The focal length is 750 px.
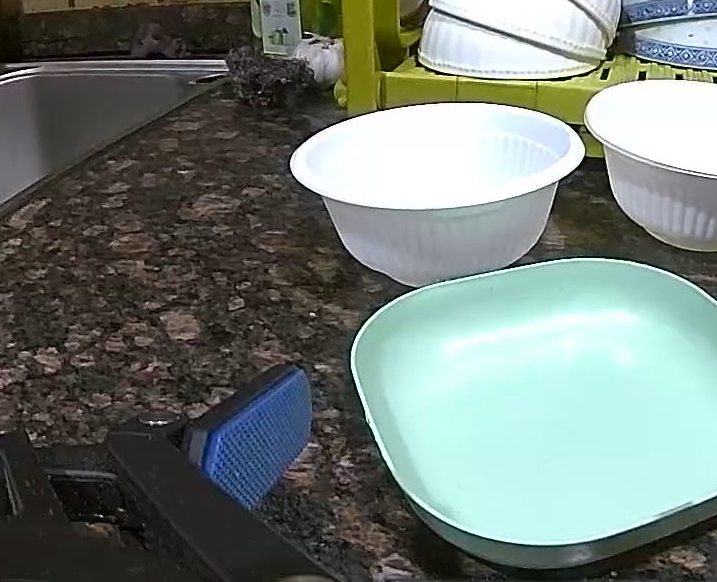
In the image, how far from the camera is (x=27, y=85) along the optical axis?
2.699ft

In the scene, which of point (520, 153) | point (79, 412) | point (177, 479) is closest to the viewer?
point (177, 479)

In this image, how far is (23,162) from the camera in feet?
2.804

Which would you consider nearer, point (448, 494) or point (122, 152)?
point (448, 494)

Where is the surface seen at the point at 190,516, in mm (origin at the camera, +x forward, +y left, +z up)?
(79, 19, -25)

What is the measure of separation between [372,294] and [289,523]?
0.134 meters

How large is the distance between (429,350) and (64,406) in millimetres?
145

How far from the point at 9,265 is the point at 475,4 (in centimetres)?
30.6

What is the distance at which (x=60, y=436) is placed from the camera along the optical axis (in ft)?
0.854

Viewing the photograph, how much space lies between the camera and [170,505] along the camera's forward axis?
0.081 m

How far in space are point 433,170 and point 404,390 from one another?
0.149 m

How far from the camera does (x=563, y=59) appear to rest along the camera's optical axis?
41.1 centimetres

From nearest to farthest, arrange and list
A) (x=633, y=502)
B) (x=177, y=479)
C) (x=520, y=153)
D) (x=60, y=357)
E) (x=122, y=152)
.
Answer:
(x=177, y=479), (x=633, y=502), (x=60, y=357), (x=520, y=153), (x=122, y=152)

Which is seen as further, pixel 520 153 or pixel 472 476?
pixel 520 153

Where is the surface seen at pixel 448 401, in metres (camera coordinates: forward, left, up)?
(0.260, -0.031, -0.039)

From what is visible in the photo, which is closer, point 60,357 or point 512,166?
point 60,357

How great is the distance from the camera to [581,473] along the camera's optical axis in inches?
8.80

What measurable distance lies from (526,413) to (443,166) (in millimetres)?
161

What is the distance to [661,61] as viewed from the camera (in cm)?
44.2

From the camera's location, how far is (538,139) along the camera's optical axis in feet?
1.126

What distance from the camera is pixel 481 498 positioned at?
0.219 m

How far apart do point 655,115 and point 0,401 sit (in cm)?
34.5

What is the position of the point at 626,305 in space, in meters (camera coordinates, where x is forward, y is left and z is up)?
(0.275, -0.103, -0.007)
